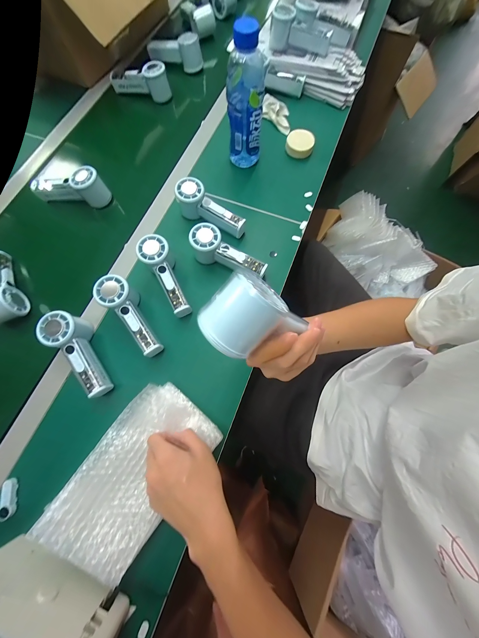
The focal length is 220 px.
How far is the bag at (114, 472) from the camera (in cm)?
31.0
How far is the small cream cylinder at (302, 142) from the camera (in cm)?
53.0
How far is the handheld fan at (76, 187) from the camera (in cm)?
48.3
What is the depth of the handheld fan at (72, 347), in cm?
38.4
